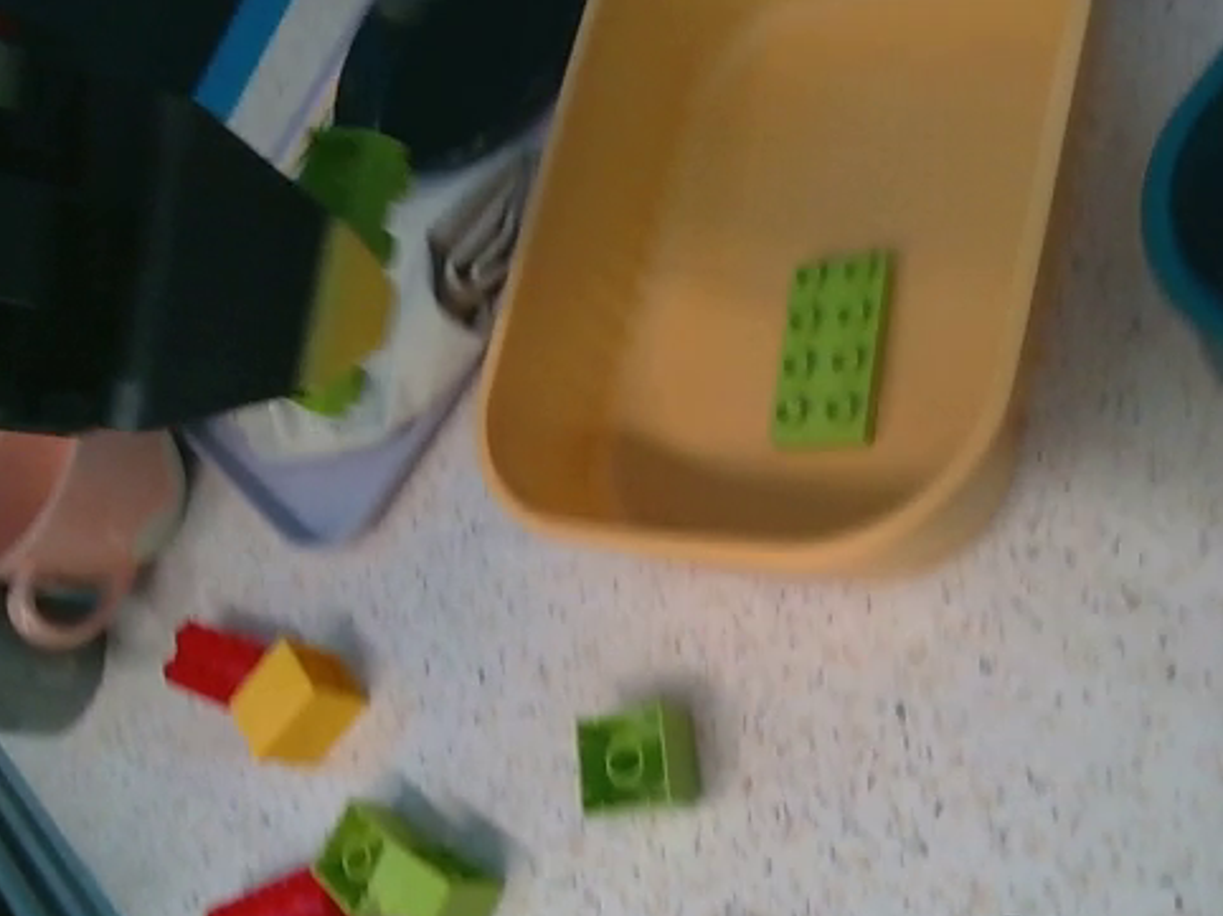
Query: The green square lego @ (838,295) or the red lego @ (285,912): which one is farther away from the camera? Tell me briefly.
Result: The more distant is the red lego.
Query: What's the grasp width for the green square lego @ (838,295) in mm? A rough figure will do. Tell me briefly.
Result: Just about 33 mm.
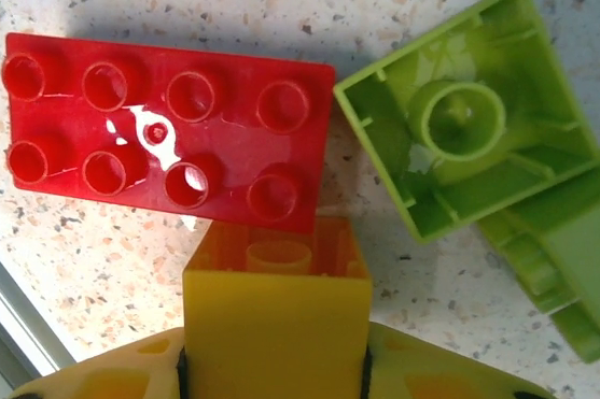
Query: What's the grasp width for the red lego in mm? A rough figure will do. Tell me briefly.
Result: Just about 30 mm.
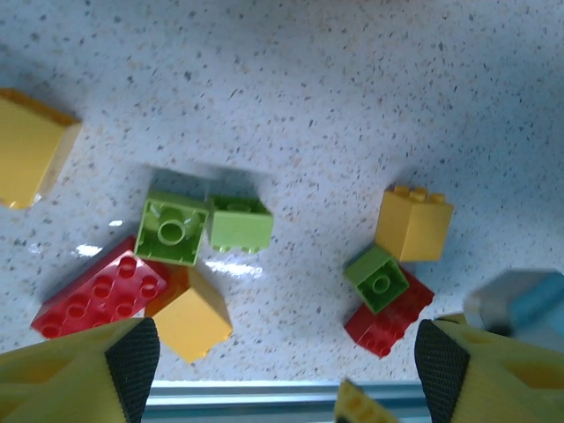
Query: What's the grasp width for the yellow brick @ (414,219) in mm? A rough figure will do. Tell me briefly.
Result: Just about 43 mm.
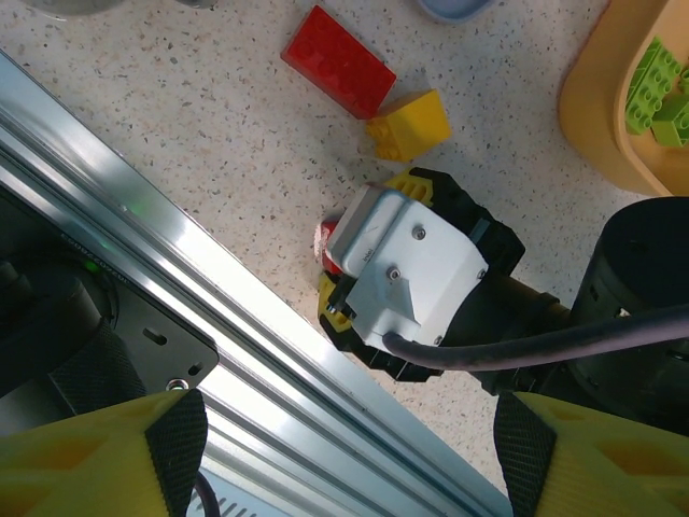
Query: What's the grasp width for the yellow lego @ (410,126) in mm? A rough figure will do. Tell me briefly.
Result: Just about 47 mm.
